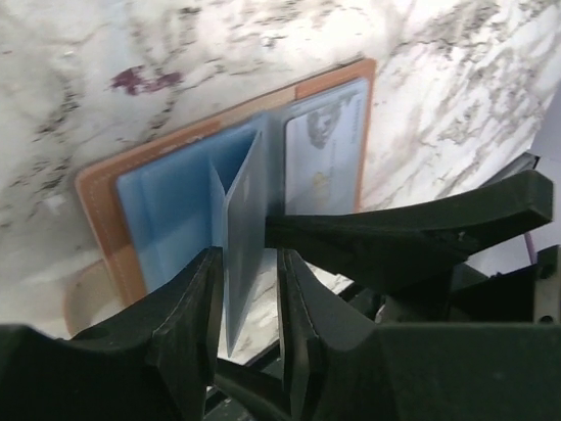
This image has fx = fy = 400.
camera-to-spot at (98,275) distance	156 mm.
measured distance the spot at (327,107) to the spot at (410,280)	95 mm.
closer: the spot at (279,160) or the spot at (478,199)	The spot at (478,199).
camera depth of the spot at (351,24)	191 mm.
depth reading for the spot at (327,107)	206 mm.
d(the spot at (351,24), the spot at (139,325))	171 mm.
camera-to-spot at (410,280) distance	195 mm.
depth at the spot at (139,325)	77 mm.
